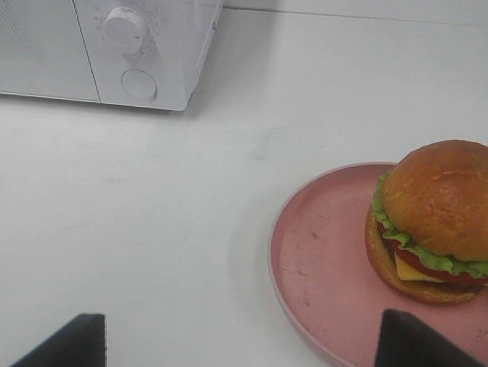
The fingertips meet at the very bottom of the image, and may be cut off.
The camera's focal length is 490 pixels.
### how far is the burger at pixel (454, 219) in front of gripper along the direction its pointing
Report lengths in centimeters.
approx. 21.2 centimeters

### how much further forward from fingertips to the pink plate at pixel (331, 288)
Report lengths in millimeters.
approx. 253 millimeters

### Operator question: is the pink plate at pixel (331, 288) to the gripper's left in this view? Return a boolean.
false

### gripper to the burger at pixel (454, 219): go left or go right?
right

